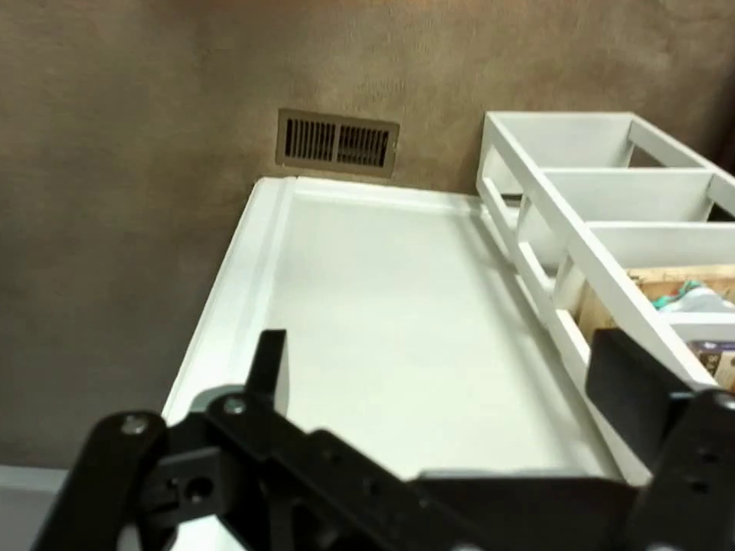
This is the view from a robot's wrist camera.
[request] what is distance between the surface at <69, 161> and the slotted vent near <337, 143>
A rough figure will do.
[reply] About 0.7 metres
[request] What's the distance to the slotted vent near <337, 143> from the camera position? A rough figure will do.
[reply] About 1.3 metres
[request] Range to the surface at <73, 44>? A rough figure will do.
[reply] About 1.2 metres
[request] is the surface at <459, 30> nearer to camera compared to the surface at <672, 347>
Return a boolean.
[reply] False
[request] In this photo, does the surface at <69, 161> lie less than 0.5 metres from the point the shot was taken from? Return a boolean.
[reply] False
